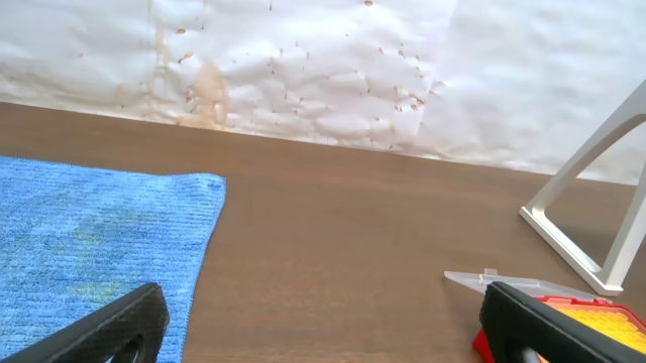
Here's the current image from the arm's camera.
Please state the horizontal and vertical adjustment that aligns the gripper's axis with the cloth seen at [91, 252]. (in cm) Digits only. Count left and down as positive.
(+22.3, +12.2)
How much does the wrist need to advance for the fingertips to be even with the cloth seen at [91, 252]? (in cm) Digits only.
16.0
